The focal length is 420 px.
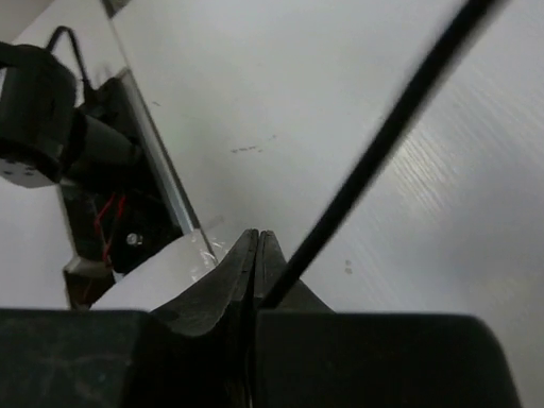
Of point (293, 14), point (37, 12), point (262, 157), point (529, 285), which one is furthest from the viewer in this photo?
point (37, 12)

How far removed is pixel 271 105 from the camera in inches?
13.12

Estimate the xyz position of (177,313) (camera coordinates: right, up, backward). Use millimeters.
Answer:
(-17, -20, -76)

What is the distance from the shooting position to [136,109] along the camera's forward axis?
0.404 metres

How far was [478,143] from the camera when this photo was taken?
0.254m

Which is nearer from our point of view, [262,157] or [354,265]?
[354,265]

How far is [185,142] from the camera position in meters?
0.365

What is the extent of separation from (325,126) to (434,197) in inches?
3.69

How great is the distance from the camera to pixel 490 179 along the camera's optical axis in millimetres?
247

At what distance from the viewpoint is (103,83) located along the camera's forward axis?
423 millimetres

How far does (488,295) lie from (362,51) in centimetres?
19.0

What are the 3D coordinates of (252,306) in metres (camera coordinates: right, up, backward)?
(-0.004, -0.020, -0.084)

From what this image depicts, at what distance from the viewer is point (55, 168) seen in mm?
294

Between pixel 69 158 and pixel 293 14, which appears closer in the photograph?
pixel 69 158

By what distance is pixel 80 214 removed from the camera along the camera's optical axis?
40.2cm

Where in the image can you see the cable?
(404,106)

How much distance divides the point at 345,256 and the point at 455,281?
0.221 ft

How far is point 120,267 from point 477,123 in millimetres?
290
